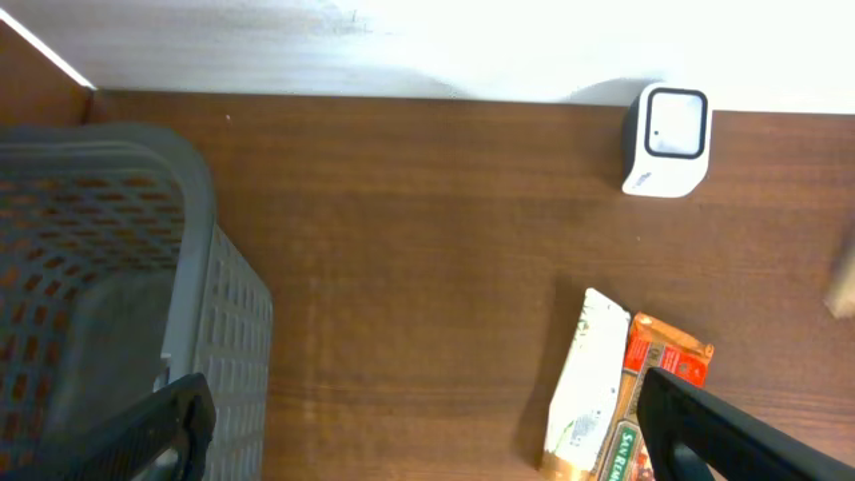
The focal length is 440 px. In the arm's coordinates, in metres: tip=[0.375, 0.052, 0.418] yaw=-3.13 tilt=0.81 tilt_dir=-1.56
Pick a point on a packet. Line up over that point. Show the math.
Packet: at (583, 402)
Spot straight below the gripper: (426, 399)
Gap right in the image: about 0.170 m
Gap up in the image: about -0.001 m
Image right, in the arm's axes = (cos(yaw), sin(yaw)) = (cos(-3.13), sin(-3.13)) = (-1.000, -0.012)
Image up, in the arm's axes = (-sin(yaw), cos(yaw)) = (0.012, -1.000)
Move = gap right * image right + gap up * image up = 0.170 * (-1.000, -0.012) + (-0.001) * (0.012, -1.000) = (-0.170, -0.001) m
New position = tip + move = (0.375, 0.052) + (-0.170, -0.001) = (0.205, 0.051) m
Distance to move = sqrt((-0.170)^2 + (-0.001)^2) = 0.170 m
Already lined up (within 0.02 m)? 0.170 >= 0.02, so no
